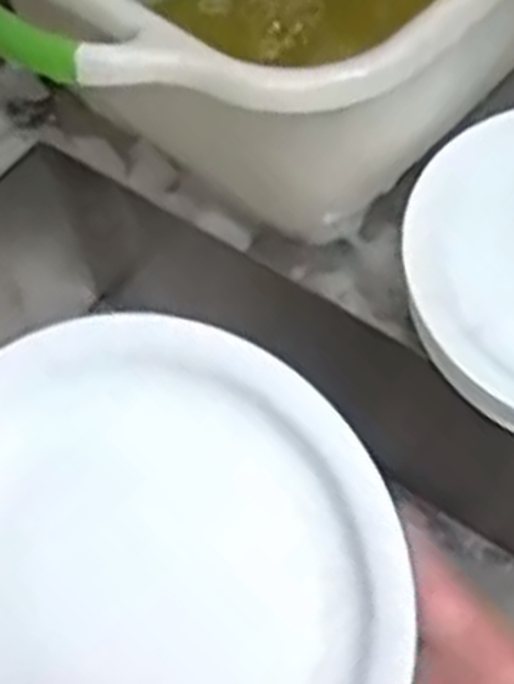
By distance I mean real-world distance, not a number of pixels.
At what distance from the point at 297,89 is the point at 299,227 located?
16.0cm

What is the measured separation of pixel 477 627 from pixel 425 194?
11.98 inches

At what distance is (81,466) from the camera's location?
0.48 m

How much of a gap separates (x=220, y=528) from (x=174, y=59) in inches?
8.55

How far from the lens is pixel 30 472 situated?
488 mm

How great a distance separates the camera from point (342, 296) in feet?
2.22

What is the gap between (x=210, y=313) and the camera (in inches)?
32.70

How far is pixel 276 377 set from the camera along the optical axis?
440 millimetres

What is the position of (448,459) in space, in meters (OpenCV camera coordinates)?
(0.132, 0.081, 0.781)

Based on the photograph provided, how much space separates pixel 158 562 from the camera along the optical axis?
48.4 cm

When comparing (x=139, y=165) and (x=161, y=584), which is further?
(x=139, y=165)

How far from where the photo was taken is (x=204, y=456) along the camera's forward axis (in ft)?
1.54

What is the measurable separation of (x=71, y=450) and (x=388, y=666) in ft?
0.51

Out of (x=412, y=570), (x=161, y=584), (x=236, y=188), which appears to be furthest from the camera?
(x=236, y=188)

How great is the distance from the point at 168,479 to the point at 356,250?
0.26m

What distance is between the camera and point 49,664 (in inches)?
19.48

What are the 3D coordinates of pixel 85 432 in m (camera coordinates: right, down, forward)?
(-0.070, 0.037, 0.481)

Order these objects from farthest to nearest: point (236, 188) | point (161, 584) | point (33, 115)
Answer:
point (33, 115)
point (236, 188)
point (161, 584)

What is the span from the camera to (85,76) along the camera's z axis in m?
0.54

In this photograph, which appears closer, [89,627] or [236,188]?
[89,627]

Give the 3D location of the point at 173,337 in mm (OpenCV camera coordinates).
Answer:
(-33, -2, 456)

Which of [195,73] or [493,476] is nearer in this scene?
[195,73]

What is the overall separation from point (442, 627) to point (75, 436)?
168 millimetres
